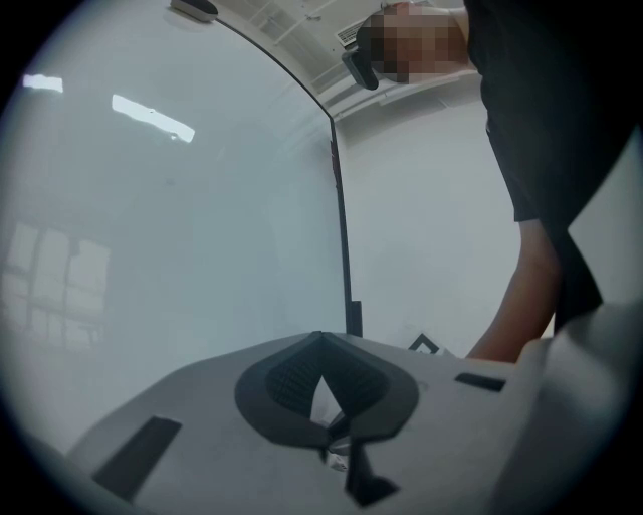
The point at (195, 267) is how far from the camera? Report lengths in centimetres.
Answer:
~10 cm
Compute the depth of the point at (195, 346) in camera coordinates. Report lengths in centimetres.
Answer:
~9 cm
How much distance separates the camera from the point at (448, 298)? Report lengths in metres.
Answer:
~0.68 m
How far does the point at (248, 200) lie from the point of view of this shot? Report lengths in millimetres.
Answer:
~154 mm
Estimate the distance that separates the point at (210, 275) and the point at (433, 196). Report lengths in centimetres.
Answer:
~118 cm
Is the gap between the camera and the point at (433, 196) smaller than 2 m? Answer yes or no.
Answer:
yes
